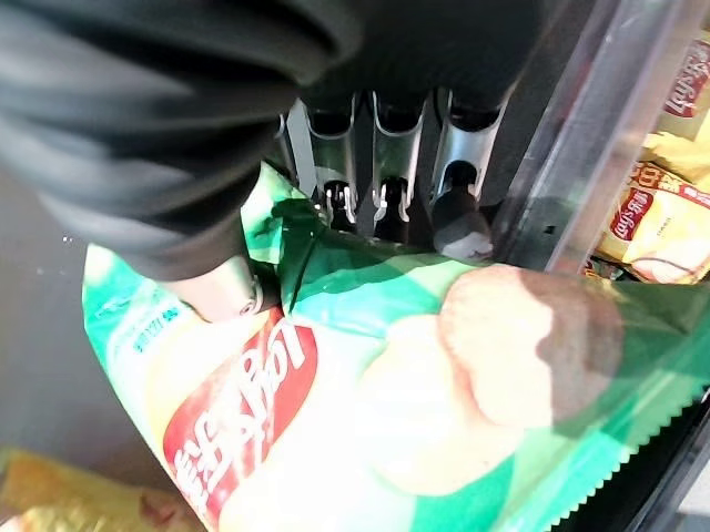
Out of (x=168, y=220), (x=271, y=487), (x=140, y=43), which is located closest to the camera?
(x=140, y=43)

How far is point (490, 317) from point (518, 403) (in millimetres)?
19

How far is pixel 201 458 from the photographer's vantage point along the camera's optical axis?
98 mm

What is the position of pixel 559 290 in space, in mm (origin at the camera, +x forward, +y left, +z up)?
(78, -49, -2)

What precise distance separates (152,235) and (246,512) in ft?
0.234

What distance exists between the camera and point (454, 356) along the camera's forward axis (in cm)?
7.8

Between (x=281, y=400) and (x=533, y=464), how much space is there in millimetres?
58

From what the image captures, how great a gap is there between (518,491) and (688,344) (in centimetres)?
4.4

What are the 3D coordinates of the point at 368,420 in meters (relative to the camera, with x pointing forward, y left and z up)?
(0.081, -0.007, -0.032)

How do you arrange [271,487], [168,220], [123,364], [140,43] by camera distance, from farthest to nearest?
[123,364], [271,487], [168,220], [140,43]

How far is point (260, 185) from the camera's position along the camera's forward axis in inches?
4.73

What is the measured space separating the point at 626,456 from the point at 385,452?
47 millimetres

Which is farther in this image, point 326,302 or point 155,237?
point 326,302

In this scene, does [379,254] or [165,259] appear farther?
[379,254]

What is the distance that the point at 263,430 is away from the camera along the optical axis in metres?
0.091

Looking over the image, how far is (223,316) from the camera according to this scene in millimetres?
95

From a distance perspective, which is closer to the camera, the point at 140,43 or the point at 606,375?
the point at 140,43

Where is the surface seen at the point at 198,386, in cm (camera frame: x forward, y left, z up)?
(10.3, 4.1, -3.0)

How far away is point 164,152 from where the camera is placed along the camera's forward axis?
0.050m

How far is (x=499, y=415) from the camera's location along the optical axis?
0.073 meters

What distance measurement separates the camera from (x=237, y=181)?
6.4cm

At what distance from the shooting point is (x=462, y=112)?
10.9cm
